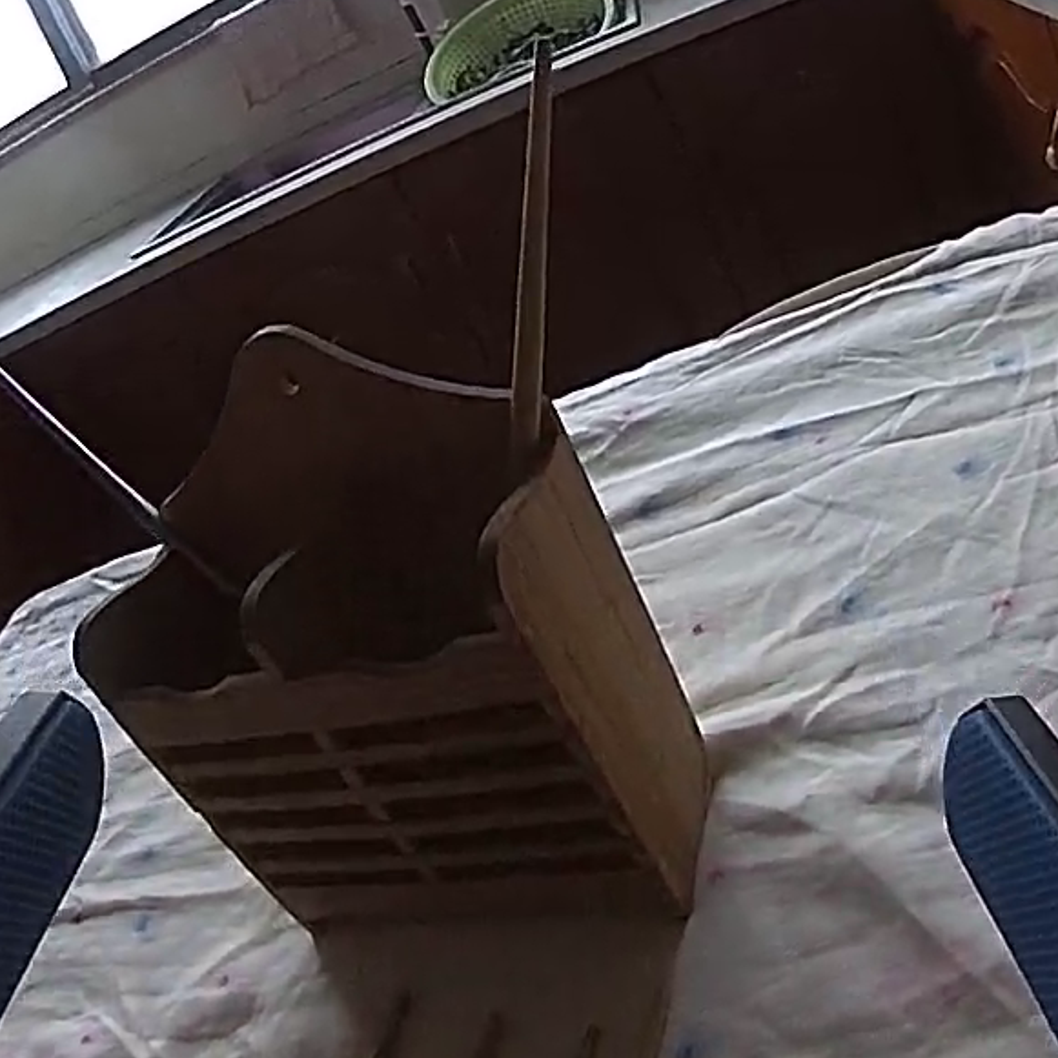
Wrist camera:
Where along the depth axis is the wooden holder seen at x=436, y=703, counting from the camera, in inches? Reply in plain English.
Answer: The z-distance from the camera to the wooden holder seen at x=436, y=703 is 10.8 in.
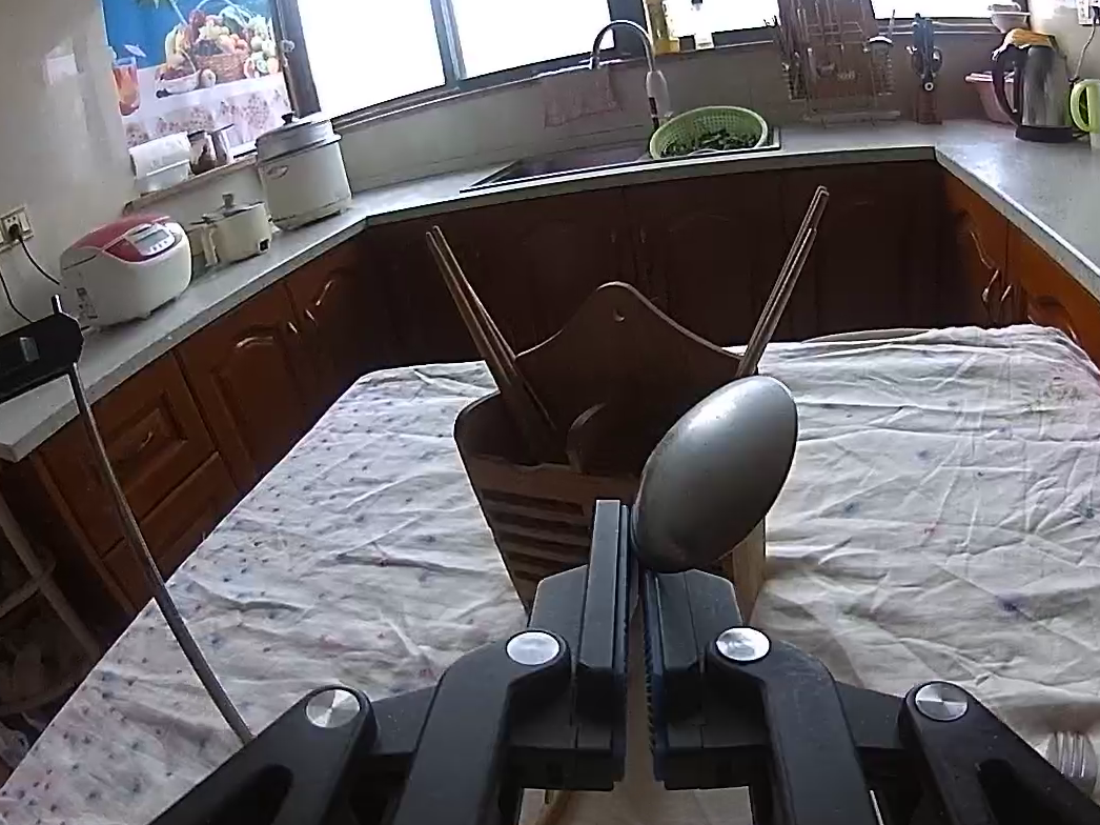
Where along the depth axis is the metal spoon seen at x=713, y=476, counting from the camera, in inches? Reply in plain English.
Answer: The z-distance from the camera to the metal spoon seen at x=713, y=476 is 3.9 in.
